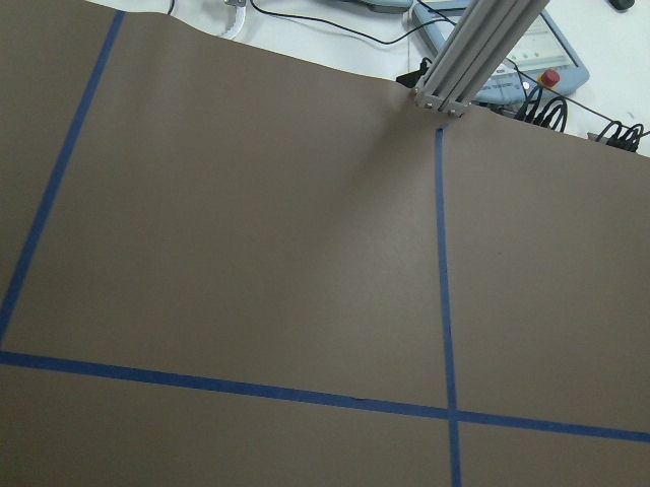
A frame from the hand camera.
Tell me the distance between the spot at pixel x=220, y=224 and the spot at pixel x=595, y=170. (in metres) Straight line: 0.514m.
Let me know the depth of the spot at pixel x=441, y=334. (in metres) 0.480m or so.
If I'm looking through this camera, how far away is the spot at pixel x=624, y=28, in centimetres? It's roughly 103.0cm from the lens.
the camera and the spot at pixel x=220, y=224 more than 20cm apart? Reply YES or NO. YES.
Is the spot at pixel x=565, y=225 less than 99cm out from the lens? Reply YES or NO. YES.
